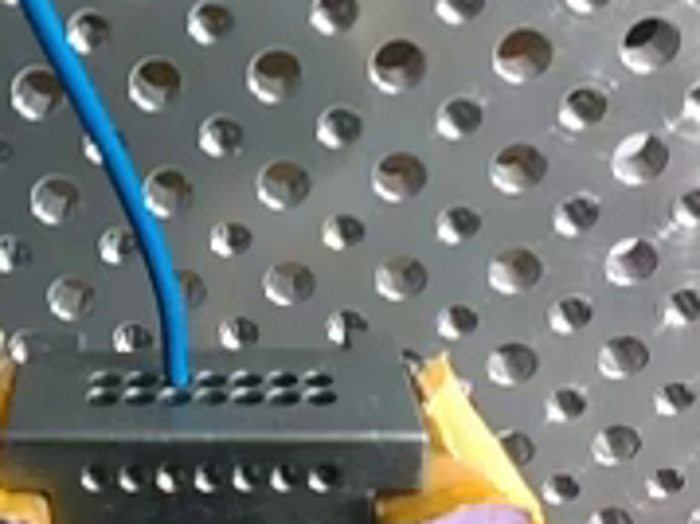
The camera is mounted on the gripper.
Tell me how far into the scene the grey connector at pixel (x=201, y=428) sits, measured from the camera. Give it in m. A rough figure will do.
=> Around 0.11 meters
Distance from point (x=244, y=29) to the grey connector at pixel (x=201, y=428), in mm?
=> Around 94 millimeters
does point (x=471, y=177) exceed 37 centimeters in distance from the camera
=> No
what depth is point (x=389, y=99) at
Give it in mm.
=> Around 199 millimeters
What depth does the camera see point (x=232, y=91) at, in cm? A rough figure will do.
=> Around 20 centimeters
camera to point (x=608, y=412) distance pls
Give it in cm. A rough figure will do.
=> Around 23 centimeters
